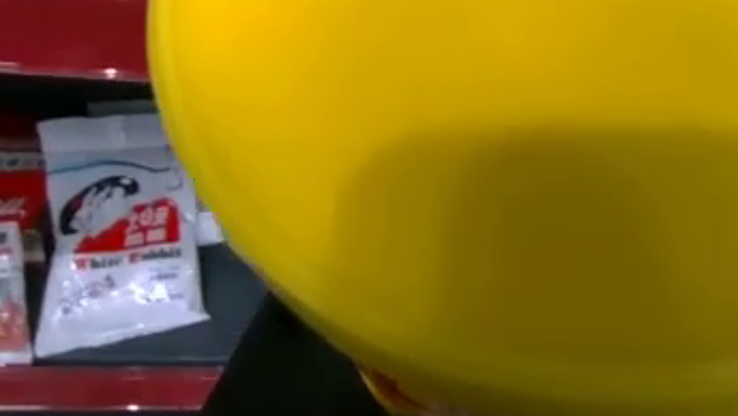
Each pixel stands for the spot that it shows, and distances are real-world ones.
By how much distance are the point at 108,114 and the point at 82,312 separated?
217mm

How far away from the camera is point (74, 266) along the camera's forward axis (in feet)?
2.174

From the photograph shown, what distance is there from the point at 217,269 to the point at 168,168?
10.6 centimetres

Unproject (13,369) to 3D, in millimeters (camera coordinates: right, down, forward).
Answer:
(-291, 133, 649)

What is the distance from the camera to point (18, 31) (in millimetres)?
312

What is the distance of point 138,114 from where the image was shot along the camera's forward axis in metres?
0.751

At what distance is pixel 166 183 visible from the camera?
2.270ft

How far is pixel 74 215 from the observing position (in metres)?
0.675

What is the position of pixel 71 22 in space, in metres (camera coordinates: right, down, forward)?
(-0.122, -0.078, 0.310)

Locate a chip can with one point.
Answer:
(588, 88)

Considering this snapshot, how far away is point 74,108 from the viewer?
0.791m

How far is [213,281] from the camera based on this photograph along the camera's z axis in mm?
689

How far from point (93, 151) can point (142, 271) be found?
13.0 cm

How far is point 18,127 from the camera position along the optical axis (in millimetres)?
769
